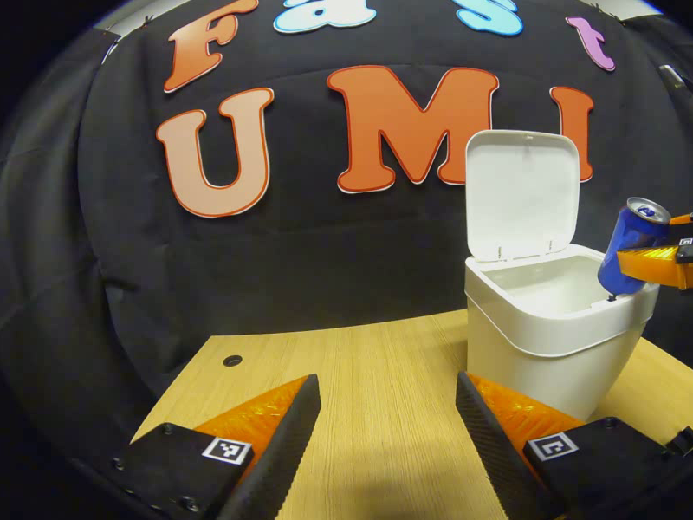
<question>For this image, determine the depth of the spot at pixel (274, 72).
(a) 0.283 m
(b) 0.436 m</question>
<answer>b</answer>
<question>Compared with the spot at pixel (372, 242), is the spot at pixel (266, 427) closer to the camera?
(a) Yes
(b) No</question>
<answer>a</answer>
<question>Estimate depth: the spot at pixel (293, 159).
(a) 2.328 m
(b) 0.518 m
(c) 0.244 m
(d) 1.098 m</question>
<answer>b</answer>
